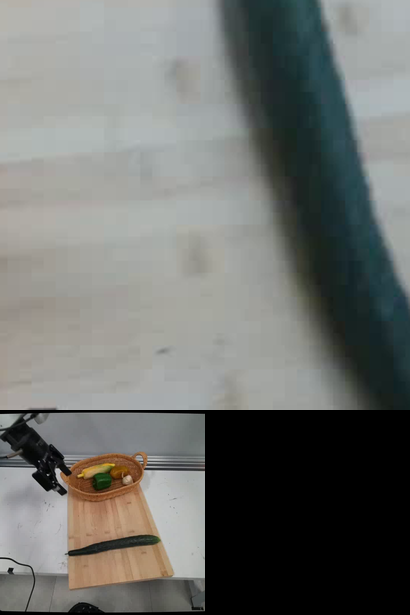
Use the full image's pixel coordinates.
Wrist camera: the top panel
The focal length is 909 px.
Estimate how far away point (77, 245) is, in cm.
44.5
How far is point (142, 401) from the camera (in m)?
0.423
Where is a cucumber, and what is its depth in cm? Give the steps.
Location: (342, 212)
Edge pixels: (306, 243), (376, 222)
Apparent size = sqrt((376 - 306)**2 + (243 - 222)**2) = 73 px
Real size ~ 3.5 cm
Distance = focal length * real size / apparent size = 909 * 3.5 / 73 = 43.6 cm
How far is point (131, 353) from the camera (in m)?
0.429
